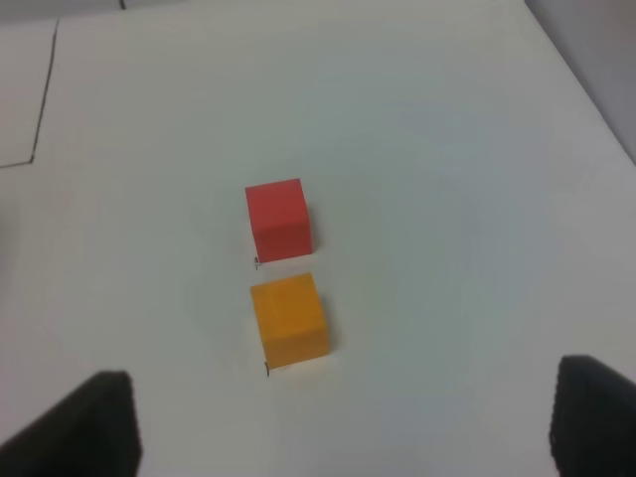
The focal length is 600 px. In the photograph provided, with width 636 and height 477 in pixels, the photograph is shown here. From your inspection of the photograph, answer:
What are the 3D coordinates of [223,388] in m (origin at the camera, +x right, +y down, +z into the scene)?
(-0.062, 0.096, 0.390)

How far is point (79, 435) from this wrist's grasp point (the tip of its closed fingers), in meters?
0.05

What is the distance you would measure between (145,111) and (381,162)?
0.749 feet

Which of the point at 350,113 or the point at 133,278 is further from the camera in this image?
the point at 350,113

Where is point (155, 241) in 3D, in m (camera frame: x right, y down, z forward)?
(-0.127, 0.002, 0.469)

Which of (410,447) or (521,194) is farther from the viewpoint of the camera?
(521,194)

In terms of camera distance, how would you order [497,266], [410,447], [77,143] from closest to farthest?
1. [410,447]
2. [497,266]
3. [77,143]

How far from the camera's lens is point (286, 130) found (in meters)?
0.55

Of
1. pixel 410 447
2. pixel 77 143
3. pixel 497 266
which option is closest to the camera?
pixel 410 447

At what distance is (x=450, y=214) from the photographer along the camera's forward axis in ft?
1.57

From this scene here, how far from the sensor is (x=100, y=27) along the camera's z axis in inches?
26.11

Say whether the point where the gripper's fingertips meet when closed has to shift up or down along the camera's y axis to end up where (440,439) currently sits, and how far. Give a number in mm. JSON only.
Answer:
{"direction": "down", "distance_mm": 90}

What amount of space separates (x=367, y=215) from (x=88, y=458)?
1.287 ft

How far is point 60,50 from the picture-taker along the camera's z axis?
2.093 ft

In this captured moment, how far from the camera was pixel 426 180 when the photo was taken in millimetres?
502

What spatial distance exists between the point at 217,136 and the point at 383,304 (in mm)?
228

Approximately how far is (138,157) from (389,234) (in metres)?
0.23

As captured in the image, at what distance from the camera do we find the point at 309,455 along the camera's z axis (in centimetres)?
36.1

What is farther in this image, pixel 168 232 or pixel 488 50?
pixel 488 50

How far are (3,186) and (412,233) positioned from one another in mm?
343

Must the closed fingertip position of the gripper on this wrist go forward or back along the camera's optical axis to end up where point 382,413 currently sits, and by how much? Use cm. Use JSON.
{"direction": "forward", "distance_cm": 25.6}

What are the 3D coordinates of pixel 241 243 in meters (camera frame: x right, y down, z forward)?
(-0.060, 0.004, 0.465)

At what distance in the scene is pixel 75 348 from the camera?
16.25 inches

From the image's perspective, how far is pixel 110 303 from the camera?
435 millimetres

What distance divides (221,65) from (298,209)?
0.853ft

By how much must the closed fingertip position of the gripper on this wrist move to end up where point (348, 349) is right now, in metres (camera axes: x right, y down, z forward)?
(0.016, 0.044, 0.284)

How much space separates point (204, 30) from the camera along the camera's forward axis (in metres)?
0.65
